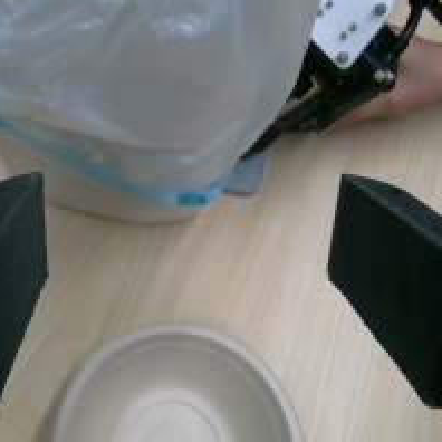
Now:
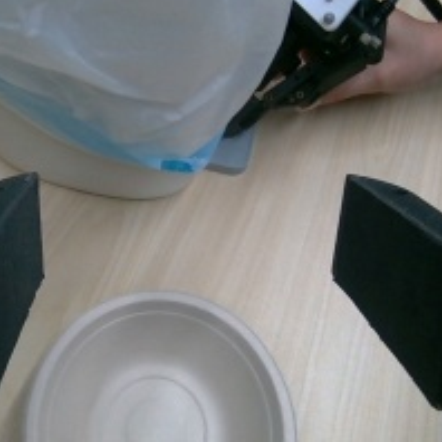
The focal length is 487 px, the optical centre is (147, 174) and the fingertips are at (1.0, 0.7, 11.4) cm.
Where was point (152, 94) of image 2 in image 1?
[169, 144]
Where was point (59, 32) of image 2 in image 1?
[78, 97]
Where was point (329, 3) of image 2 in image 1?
[343, 41]
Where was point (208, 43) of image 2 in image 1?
[223, 100]
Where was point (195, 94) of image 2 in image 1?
[210, 140]
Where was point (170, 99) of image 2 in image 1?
[186, 146]
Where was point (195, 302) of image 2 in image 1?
[207, 334]
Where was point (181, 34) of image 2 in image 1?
[197, 95]
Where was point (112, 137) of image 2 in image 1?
[129, 178]
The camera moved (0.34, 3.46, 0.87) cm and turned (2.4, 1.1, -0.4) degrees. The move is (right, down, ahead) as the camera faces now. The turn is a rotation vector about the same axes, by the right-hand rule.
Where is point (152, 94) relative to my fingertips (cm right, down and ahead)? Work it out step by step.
Match in image 1: (169, 144)
Lens distortion: small
Without the rotation = (169, 144) rotated by (-2.4, -1.1, 0.4) degrees = (160, 165)
Shift in y = 165 - 94 = 71 px
Pixels from centre = 165 - 174 = -9 px
Depth = (focal length * move down - pixels from centre * move ahead) / shift = (487 * 3.46 - (-9) * 0.87) / 71 = (1685.02 - (-7.83)) / 71 = 1692.85 / 71 = 23.8 cm
Right of the camera = (x - centre x) * depth / focal length = (152 - 147) * 23.8 / 487 = 0.2 cm
Down from the camera = (y - centre y) * depth / focal length = (94 - 174) * 23.8 / 487 = -3.9 cm
Offset = (right, down, depth) - fingertips = (0.2, -3.9, 23.8) - (1.0, 0.7, 11.4) = (-0.8, -4.6, 12.4) cm
Between the fingers? no
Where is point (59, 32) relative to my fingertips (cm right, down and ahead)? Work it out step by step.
Match in image 1: (78, 97)
Lens distortion: small
Without the rotation = (78, 97) rotated by (-2.4, -1.1, 0.4) degrees = (69, 117)
Shift in y = 117 - 32 = 85 px
Pixels from centre = 117 - 174 = -57 px
Depth = (focal length * move down - pixels from centre * move ahead) / shift = (487 * 3.46 - (-57) * 0.87) / 85 = (1685.02 - (-49.59)) / 85 = 1734.61 / 85 = 20.4 cm
Right of the camera = (x - centre x) * depth / focal length = (59 - 147) * 20.4 / 487 = -3.7 cm
Down from the camera = (y - centre y) * depth / focal length = (32 - 174) * 20.4 / 487 = -5.9 cm
Offset = (right, down, depth) - fingertips = (-3.7, -5.9, 20.4) - (1.0, 0.7, 11.4) = (-4.7, -6.6, 9.0) cm
Between the fingers? no
